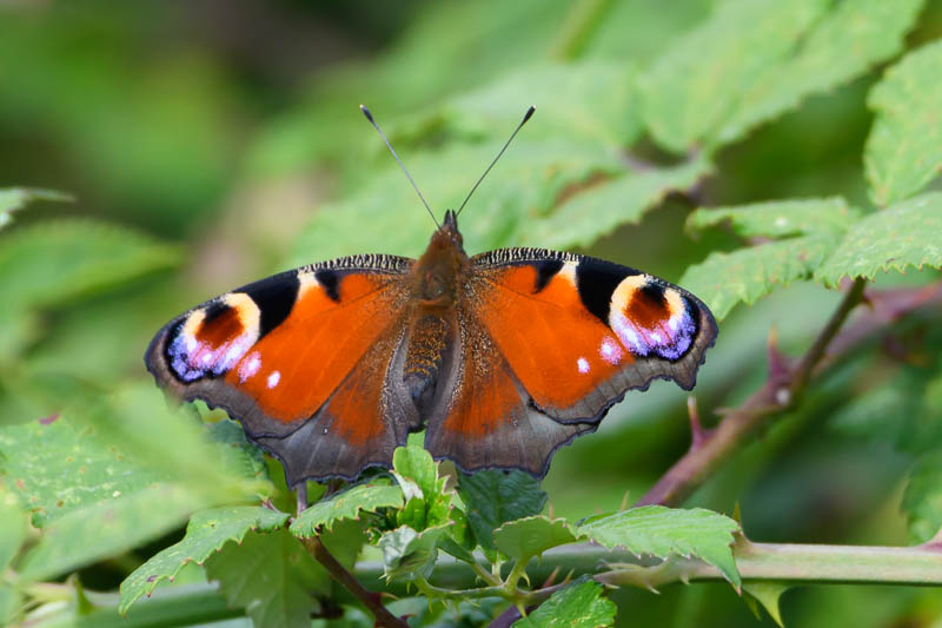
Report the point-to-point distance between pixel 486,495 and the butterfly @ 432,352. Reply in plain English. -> Approximately 2.9 cm.
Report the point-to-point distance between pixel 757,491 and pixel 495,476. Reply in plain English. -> Approximately 8.4 cm.
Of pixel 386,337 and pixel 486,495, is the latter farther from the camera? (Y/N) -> N.
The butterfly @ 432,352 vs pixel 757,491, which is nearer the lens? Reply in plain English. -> The butterfly @ 432,352, I think.
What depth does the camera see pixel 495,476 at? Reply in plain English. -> It's 12.8 cm away.
